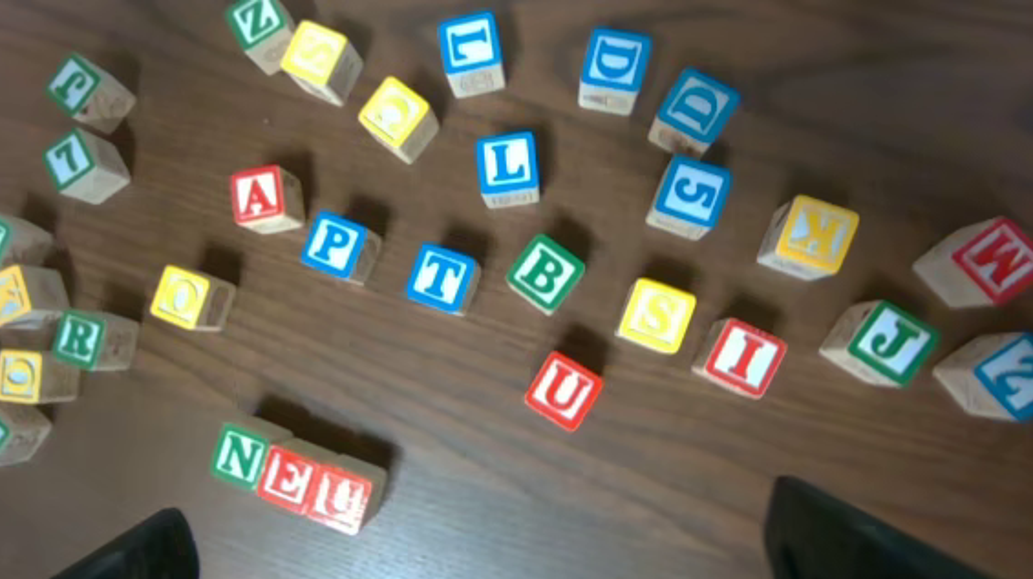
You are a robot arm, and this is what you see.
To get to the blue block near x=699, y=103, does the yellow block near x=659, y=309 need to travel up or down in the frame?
up

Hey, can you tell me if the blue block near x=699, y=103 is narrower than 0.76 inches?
no

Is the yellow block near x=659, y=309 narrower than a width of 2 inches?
yes

